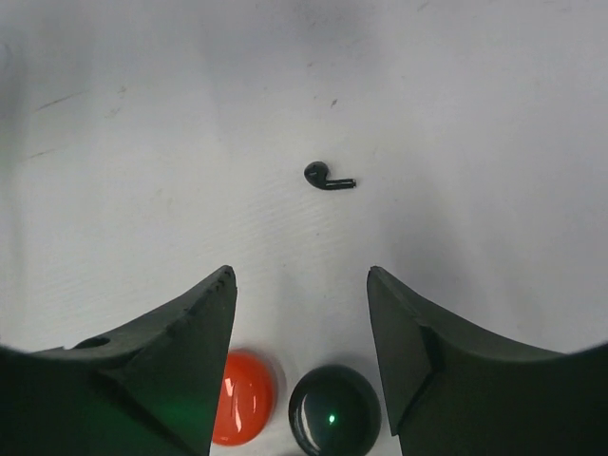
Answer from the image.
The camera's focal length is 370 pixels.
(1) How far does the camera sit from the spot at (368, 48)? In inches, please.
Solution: Its depth is about 10 in.
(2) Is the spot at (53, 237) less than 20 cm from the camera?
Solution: no
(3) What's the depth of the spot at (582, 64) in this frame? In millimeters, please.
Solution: 222 mm or so.
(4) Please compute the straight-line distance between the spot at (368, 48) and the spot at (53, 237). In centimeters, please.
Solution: The distance is about 26 cm.
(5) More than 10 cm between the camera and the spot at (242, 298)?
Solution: yes
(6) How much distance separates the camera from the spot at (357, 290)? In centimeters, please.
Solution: 22 cm or so.
